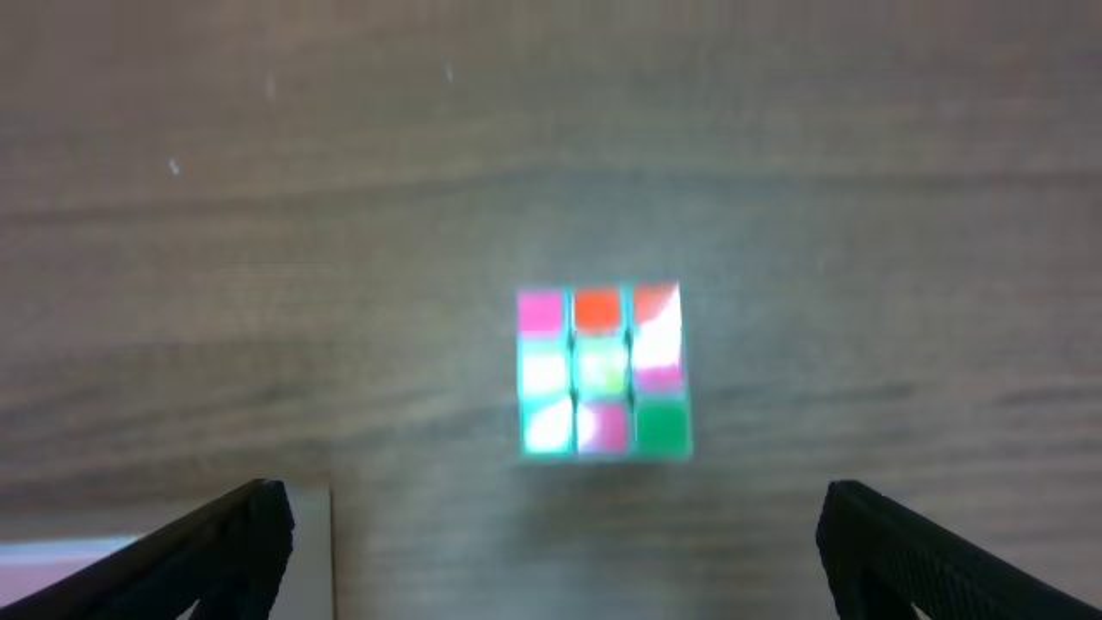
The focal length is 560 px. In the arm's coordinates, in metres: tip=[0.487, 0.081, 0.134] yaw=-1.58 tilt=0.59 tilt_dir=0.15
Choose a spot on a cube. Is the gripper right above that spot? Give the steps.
Cube: pixel (603, 374)
Going straight down, the gripper lands at: (575, 456)
Offset right in the image ~ 0.009 m
Offset up in the image ~ 0.026 m
Image right, in the arm's axes = (cos(yaw), sin(yaw)) = (cos(-1.58), sin(-1.58)) = (-0.009, -1.000)
Image up, in the arm's axes = (-sin(yaw), cos(yaw)) = (1.000, -0.009)
Move = offset right * image right + offset up * image up = 0.009 * (-0.009, -1.000) + 0.026 * (1.000, -0.009) = (0.026, -0.009) m
Target = tip + move = (0.487, 0.081) + (0.026, -0.009) = (0.513, 0.072) m
Distance to move = sqrt(0.026**2 + (-0.009)**2) = 0.028 m
Lined up (within 0.02 m)? 0.028 >= 0.02, so no
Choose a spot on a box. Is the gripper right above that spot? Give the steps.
Box: pixel (312, 560)
Going straight down, the gripper lands at: (575, 456)
Offset right in the image ~ -0.116 m
Offset up in the image ~ -0.051 m
Image right, in the arm's axes = (cos(yaw), sin(yaw)) = (cos(-1.58), sin(-1.58)) = (-0.009, -1.000)
Image up, in the arm's axes = (-sin(yaw), cos(yaw)) = (1.000, -0.009)
Move = offset right * image right + offset up * image up = -0.116 * (-0.009, -1.000) + (-0.051) * (1.000, -0.009) = (-0.050, 0.116) m
Target = tip + move = (0.487, 0.081) + (-0.050, 0.116) = (0.437, 0.197) m
Distance to move = sqrt((-0.050)**2 + 0.116**2) = 0.126 m
Lined up (within 0.02 m)? 0.126 >= 0.02, so no
